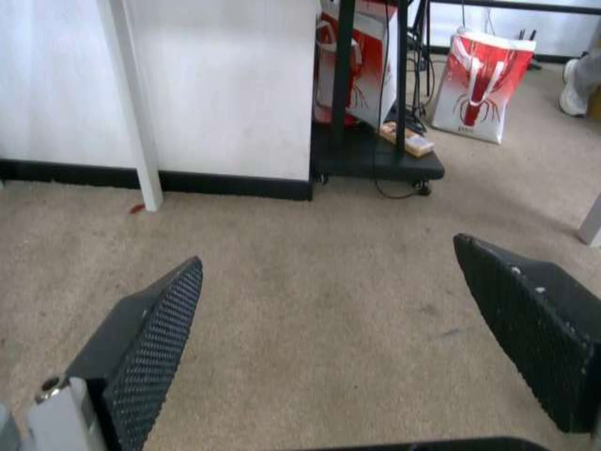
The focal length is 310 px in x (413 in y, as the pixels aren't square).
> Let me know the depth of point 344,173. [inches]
37
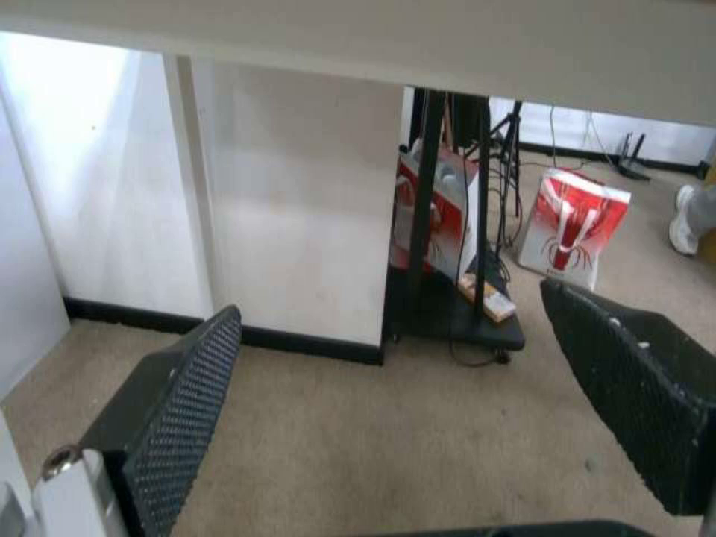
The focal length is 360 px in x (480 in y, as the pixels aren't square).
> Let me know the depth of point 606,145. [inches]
108
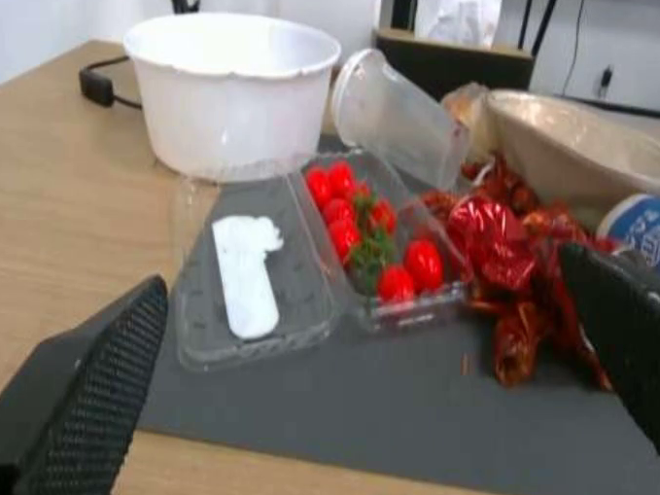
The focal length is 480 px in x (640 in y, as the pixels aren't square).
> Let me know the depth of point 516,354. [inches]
11
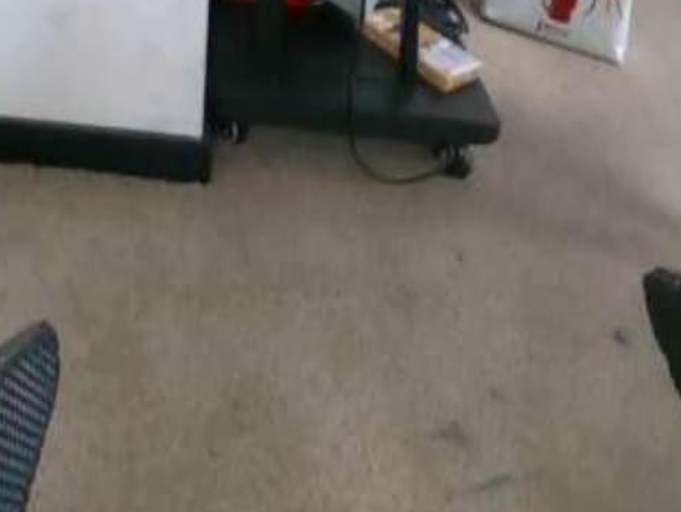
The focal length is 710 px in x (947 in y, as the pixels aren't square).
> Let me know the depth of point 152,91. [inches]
34
